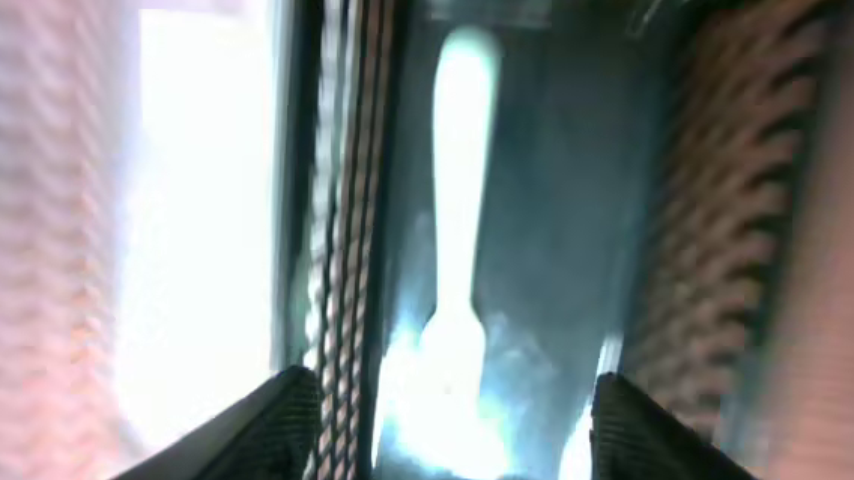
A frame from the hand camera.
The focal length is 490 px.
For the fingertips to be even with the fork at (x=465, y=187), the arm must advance 10.3 cm.
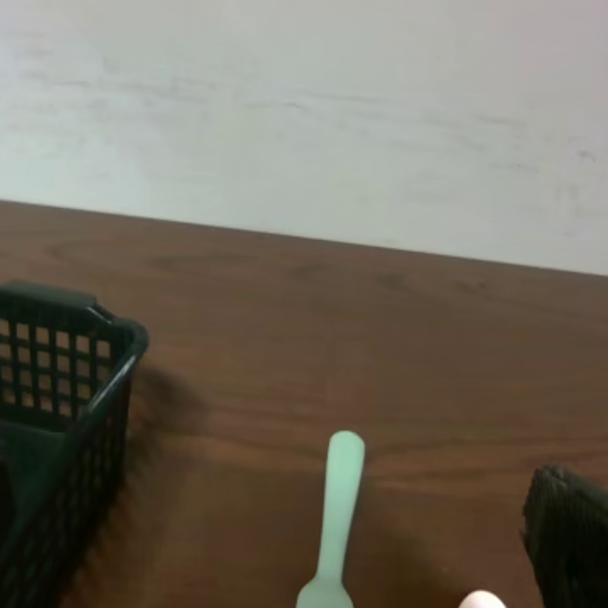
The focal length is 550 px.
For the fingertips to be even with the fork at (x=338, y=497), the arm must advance 16.4 cm.
